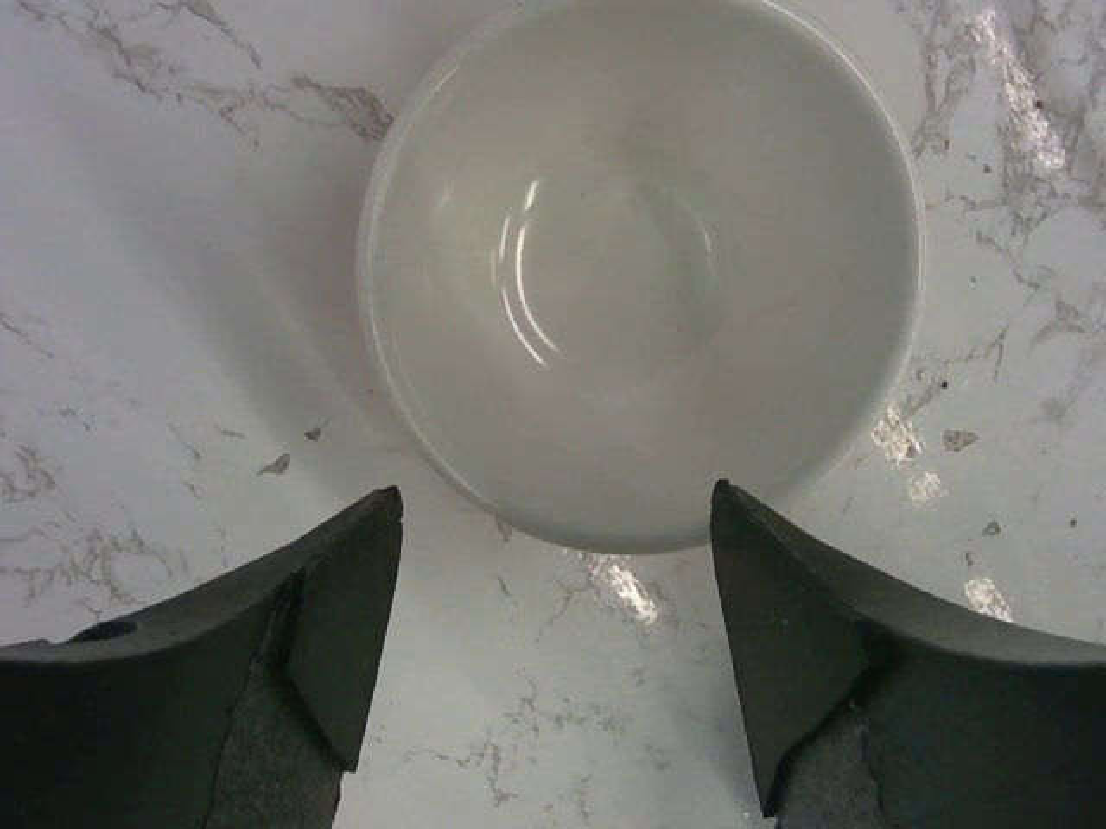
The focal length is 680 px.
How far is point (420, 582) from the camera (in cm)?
20.9
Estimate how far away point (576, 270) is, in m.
0.182
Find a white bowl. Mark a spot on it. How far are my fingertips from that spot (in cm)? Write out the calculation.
Where the fingertips would meet: pixel (555, 502), depth ≈ 14.9 cm
White bowl: pixel (643, 220), depth ≈ 18.1 cm
Forward = object depth - fingertip depth = 18.1 - 14.9 = 3.2 cm
Right of the fingertips ≈ 2.3 cm
Down from the fingertips ≈ -7.1 cm
Distance = √(forward² + right² + down²) = √(3.2² + 2.3² + (-7.1)²) = 8.1 cm
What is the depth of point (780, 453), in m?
0.156
